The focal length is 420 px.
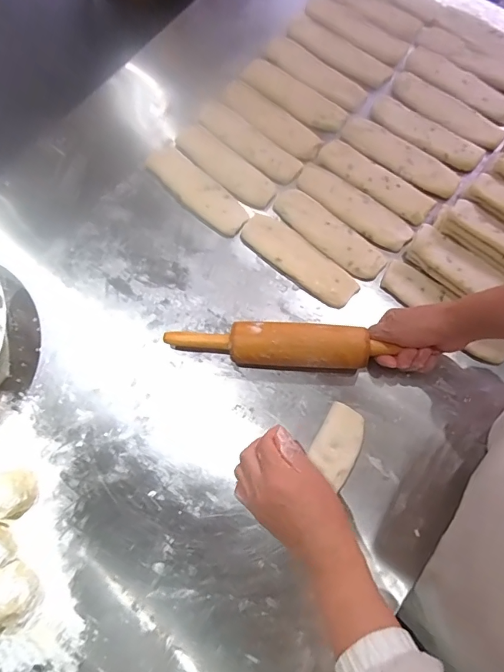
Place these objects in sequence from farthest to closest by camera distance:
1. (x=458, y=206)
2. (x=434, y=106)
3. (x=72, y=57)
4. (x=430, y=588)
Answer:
1. (x=72, y=57)
2. (x=434, y=106)
3. (x=458, y=206)
4. (x=430, y=588)

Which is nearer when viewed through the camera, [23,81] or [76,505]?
[76,505]

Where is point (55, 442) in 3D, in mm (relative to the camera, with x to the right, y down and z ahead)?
(-251, 136, 534)

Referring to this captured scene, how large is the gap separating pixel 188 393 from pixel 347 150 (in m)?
0.435

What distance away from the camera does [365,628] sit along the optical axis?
1.113ft

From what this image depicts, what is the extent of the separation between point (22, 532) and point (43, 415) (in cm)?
13.9

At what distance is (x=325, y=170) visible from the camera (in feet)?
2.087

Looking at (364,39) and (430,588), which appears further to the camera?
(364,39)

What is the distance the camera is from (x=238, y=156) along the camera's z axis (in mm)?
647

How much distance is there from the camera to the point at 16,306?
589mm

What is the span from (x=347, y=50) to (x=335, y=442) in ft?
2.107

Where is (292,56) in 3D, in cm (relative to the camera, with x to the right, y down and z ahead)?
(6.7, -46.4, 69.3)

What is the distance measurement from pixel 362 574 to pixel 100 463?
33.3 centimetres

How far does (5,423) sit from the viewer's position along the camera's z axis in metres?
0.540

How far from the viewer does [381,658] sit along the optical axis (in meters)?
0.310

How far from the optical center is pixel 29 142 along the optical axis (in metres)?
2.319

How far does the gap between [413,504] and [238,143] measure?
567mm

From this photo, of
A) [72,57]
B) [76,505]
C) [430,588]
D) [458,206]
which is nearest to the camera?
[430,588]

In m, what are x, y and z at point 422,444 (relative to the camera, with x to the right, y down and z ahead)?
(0.211, 0.134, 0.517)

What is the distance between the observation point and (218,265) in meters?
0.599

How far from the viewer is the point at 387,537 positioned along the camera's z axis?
0.492 metres

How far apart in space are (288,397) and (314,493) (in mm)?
161

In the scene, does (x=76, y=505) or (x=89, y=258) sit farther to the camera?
(x=89, y=258)
